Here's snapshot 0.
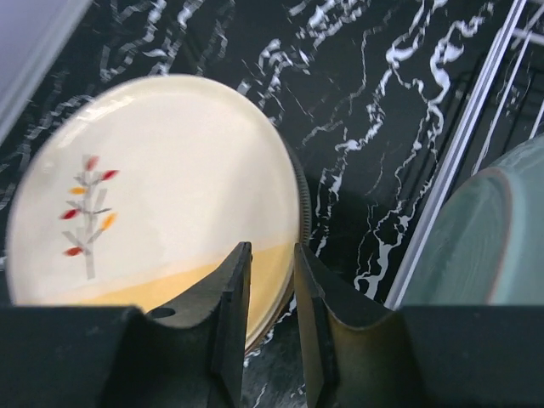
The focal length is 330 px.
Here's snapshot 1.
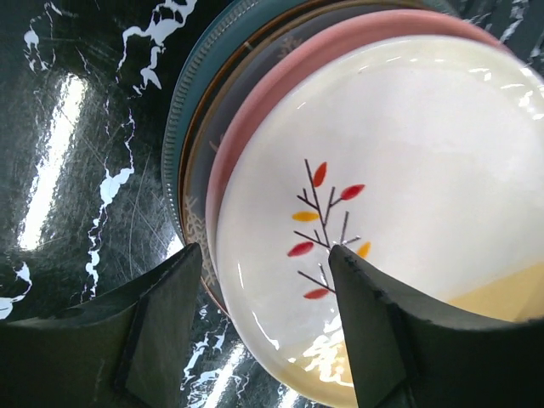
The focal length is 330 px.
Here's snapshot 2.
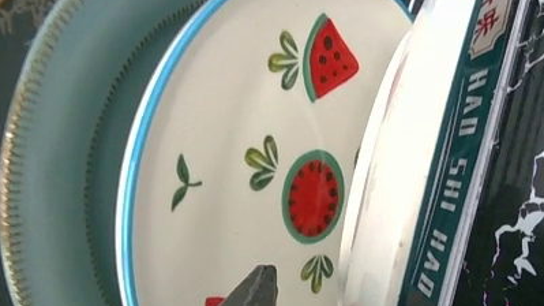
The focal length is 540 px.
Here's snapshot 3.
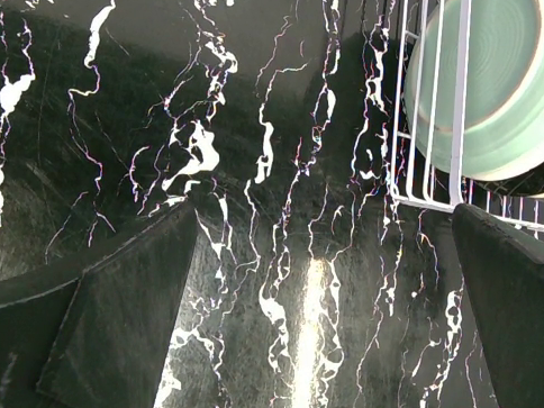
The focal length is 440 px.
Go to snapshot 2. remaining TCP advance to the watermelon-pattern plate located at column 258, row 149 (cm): 7
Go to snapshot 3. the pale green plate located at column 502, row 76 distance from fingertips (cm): 23
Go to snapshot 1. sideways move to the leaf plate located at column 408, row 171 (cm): right: 7
